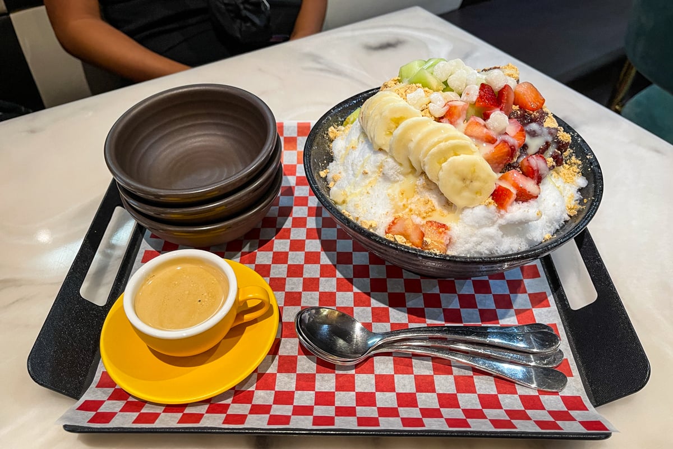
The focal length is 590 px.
(1) Sanity check: how long is the metal spoon seen at (468,360) really? A rough figure will do.
Solution: About 8 inches.
(2) Compute the real length of the black serving tray. A rough figure will do.
Solution: Maybe 17 inches.
(3) Let's figure out how wide the black stone bowl seen at (428,259) is. A rough figure will do.
Solution: It's about 8 inches across.
(4) Width across the yellow saucer, please. A rough figure will do.
Solution: It measures about 5 inches.
(5) What distance is there between the metal spoon seen at (468,360) and the yellow saucer seen at (192,369)? A rough figure will do.
Solution: ~8 inches
